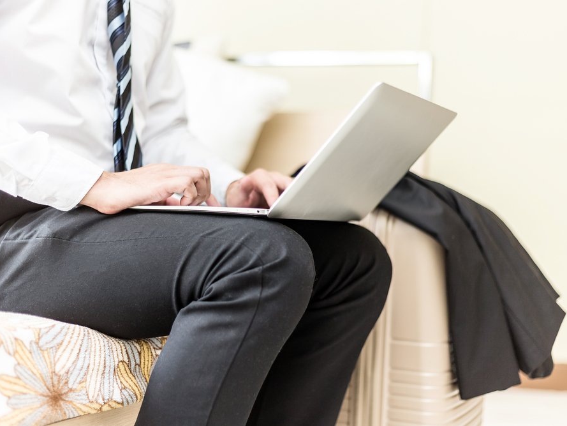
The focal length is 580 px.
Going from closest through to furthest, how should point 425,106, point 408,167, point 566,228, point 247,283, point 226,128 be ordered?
point 247,283, point 425,106, point 408,167, point 226,128, point 566,228

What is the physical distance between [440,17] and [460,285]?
3.41 ft

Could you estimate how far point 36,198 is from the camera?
0.63m

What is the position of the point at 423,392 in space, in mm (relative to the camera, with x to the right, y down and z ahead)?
(225, 288, 934)

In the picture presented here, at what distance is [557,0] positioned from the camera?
1598 mm

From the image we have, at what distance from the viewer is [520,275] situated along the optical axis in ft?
3.18

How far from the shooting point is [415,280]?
0.95 metres

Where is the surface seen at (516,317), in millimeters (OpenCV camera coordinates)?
(367, 164, 919)

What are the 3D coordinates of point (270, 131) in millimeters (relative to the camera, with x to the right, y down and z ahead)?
(-31, -201, 1425)

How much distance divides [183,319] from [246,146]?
835 millimetres

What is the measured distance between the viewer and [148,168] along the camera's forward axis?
2.28 feet

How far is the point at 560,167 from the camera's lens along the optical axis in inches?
64.1

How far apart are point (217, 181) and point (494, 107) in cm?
102

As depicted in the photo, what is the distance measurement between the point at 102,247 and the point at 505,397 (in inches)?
53.8

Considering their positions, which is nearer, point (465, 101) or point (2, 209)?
point (2, 209)

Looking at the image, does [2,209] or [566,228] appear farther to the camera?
[566,228]

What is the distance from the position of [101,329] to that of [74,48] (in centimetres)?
38

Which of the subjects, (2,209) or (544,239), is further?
(544,239)

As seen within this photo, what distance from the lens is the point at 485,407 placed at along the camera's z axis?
1.53 metres

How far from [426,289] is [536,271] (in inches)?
8.5

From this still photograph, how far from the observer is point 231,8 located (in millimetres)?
1849

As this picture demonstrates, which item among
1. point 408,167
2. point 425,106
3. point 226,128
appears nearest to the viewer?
point 425,106

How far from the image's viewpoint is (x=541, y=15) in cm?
161
